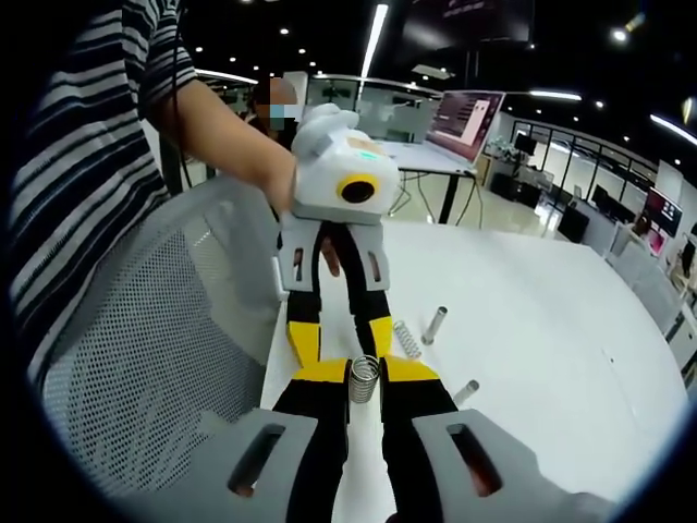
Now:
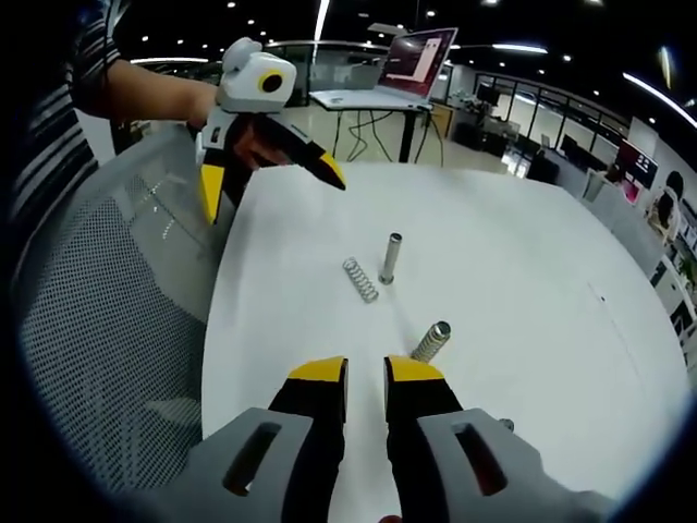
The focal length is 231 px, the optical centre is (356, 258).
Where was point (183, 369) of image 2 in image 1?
[239, 397]
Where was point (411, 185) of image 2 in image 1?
[453, 250]
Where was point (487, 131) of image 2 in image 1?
[522, 181]
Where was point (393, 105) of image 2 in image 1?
[442, 168]
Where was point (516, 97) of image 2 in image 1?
[552, 145]
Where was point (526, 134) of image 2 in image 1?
[560, 184]
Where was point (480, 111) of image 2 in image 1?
[517, 160]
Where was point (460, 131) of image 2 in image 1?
[496, 181]
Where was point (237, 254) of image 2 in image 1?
hidden
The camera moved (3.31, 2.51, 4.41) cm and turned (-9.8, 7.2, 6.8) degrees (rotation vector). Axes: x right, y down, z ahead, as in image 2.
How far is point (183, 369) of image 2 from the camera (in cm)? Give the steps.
Match in image 1: (239, 397)
Lens distortion: too large to triangulate
Depth: about 15.8 cm
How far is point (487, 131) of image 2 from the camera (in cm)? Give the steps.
Match in image 1: (522, 181)
Lens distortion: too large to triangulate
Depth: about 381.2 cm
